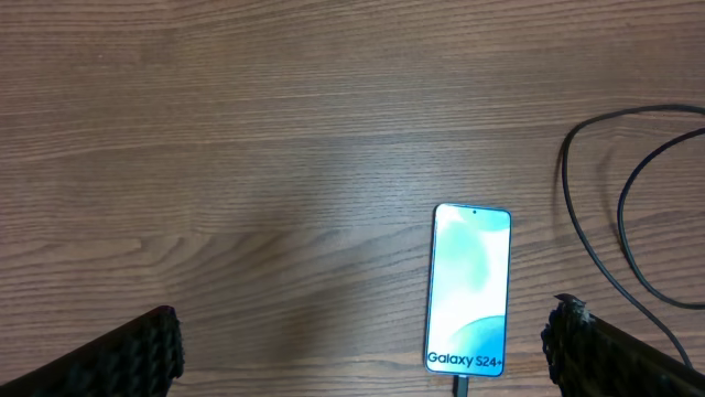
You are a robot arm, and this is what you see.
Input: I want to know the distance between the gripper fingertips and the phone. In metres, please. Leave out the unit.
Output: 0.274
